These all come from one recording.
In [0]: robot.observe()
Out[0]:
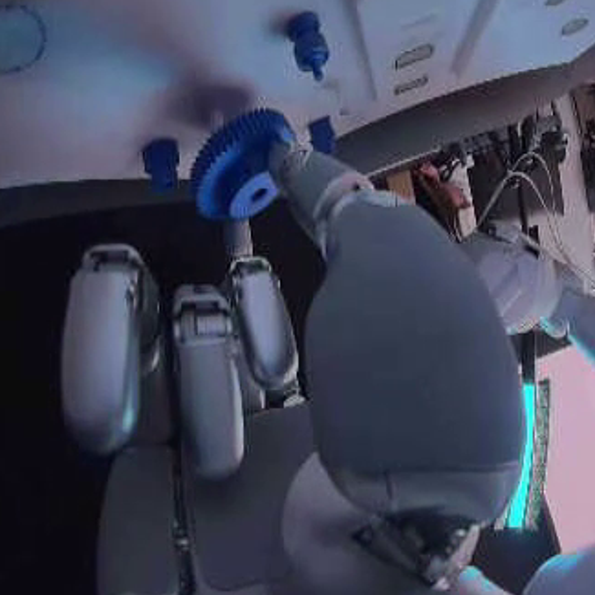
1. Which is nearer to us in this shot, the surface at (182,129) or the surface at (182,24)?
The surface at (182,24), it seems.
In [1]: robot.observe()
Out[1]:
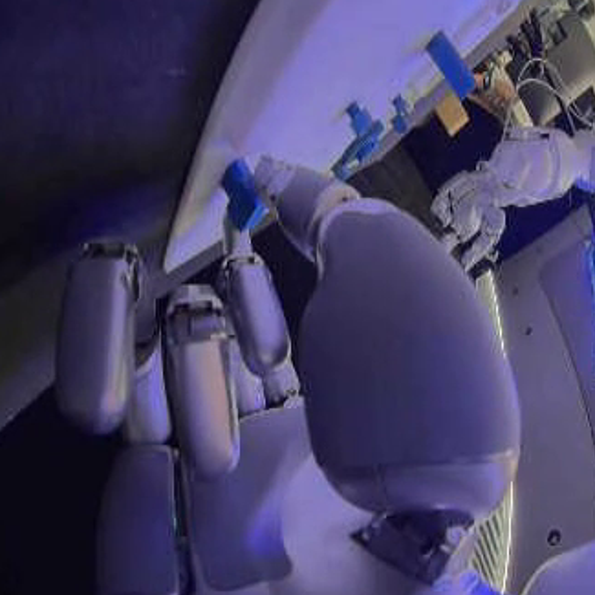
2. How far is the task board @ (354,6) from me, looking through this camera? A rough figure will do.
Estimated at 5 cm.
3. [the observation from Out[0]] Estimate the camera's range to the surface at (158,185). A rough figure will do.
Approximately 12 cm.
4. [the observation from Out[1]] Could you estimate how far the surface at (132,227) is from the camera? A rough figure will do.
Around 11 cm.
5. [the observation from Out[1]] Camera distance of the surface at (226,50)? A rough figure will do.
Close to 6 cm.
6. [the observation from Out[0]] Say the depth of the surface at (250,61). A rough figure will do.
9 cm.
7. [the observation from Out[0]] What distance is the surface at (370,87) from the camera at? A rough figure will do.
Depth: 14 cm.
